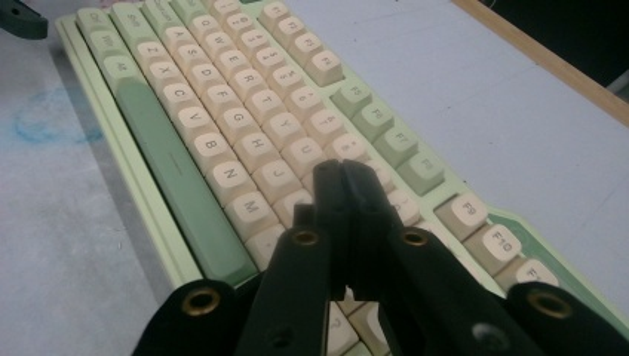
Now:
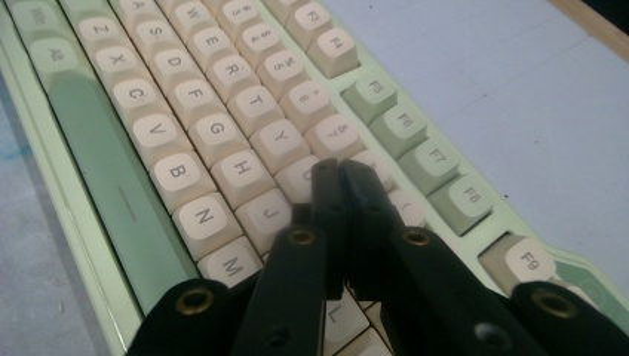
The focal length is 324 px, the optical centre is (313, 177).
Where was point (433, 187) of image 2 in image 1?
[399, 161]
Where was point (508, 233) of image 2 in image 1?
[456, 195]
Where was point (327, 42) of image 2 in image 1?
[319, 60]
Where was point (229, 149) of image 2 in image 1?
[247, 131]
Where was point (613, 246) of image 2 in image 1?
[553, 221]
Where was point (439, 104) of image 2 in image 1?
[411, 113]
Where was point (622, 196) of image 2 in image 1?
[561, 185]
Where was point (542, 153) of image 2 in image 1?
[495, 151]
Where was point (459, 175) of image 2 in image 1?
[418, 152]
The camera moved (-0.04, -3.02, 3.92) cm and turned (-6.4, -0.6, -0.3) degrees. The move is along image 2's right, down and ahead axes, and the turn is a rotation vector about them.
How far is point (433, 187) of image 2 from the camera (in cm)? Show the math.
Match in image 1: (399, 161)
Lens distortion: small
With the camera's turn undone = (399, 161) rotated by (6.4, 0.6, 0.3) degrees = (404, 125)
Shift in y = 125 - 187 = -62 px
Pixels from centre = 125 - 177 = -52 px
Depth = (focal length · move down - pixels from centre · move ahead) / shift = (324 · (-3.02) - (-52) · 3.92) / (-62) = (-978.48 - (-203.84)) / (-62) = -774.64 / (-62) = 12.5 cm
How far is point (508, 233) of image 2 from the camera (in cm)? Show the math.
Match in image 1: (456, 195)
Lens distortion: small
With the camera's turn undone = (456, 195) rotated by (6.4, 0.6, 0.3) degrees = (460, 160)
Shift in y = 160 - 233 = -73 px
Pixels from centre = 160 - 177 = -17 px
Depth = (focal length · move down - pixels from centre · move ahead) / shift = (324 · (-3.02) - (-17) · 3.92) / (-73) = (-978.48 - (-66.64)) / (-73) = -911.84 / (-73) = 12.5 cm
